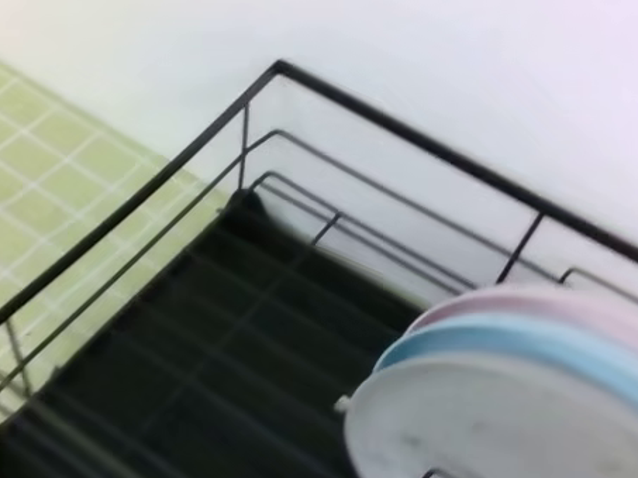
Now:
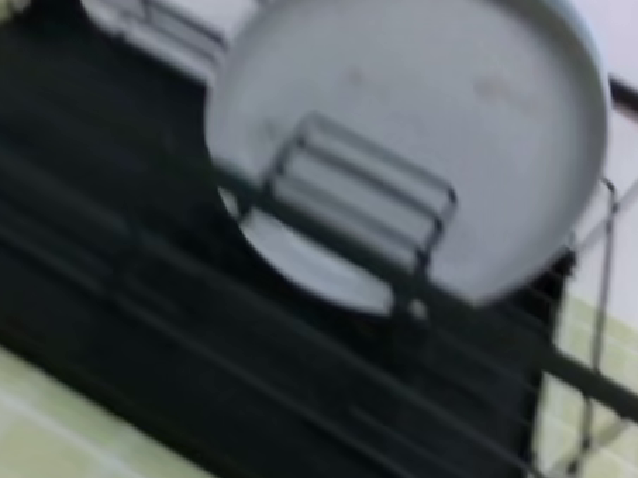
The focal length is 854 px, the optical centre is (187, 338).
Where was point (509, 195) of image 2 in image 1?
out of view
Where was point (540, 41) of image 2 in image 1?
out of view
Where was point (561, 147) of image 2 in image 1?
out of view
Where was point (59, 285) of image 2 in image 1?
out of view
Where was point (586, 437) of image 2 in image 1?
out of view
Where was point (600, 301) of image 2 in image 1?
out of view
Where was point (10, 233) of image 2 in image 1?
out of view
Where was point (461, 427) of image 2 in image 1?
out of view
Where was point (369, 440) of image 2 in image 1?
out of view
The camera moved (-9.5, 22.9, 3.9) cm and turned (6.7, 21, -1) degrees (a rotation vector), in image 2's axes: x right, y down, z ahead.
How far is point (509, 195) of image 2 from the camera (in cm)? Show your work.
Same point in image 1: out of view, so can't triangulate
Depth ≈ 45.2 cm
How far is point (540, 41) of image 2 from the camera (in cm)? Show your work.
Same point in image 1: out of view, so can't triangulate
Depth ≈ 41.4 cm
